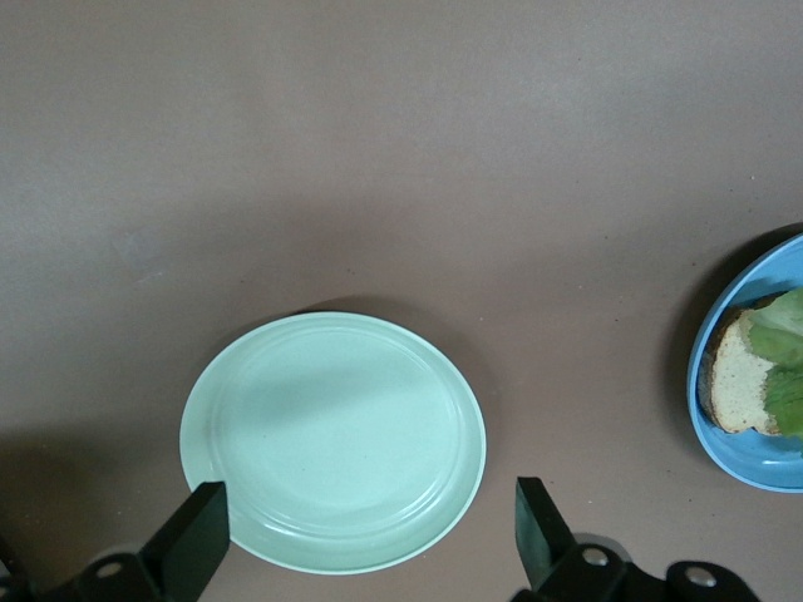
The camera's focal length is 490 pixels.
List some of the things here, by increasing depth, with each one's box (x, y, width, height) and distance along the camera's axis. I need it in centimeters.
1. green lettuce leaf: [748, 324, 55, 43], 30.8 cm
2. bread slice: [698, 309, 81, 126], 32.6 cm
3. mint green plate: [181, 312, 305, 262], 34.0 cm
4. blue plate: [688, 235, 115, 258], 35.5 cm

